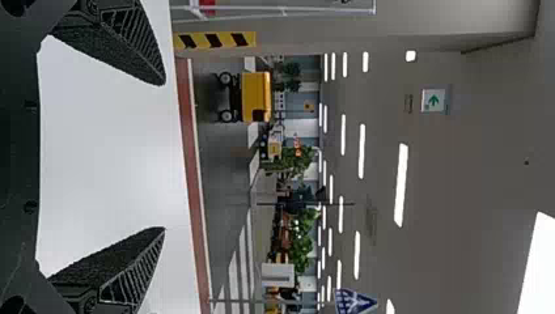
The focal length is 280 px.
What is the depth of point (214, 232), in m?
3.604
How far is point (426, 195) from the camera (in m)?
3.586
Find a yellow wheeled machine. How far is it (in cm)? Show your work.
Position in the image: (249, 85)
Endpoints: (245, 73), (245, 122)
Apparent size = 122 - 73 = 49 px
Physical size: about 71.0 cm
Depth = focal length * physical size / apparent size = 280 * 71.0 / 49 = 405.7 cm
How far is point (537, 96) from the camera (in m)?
1.949
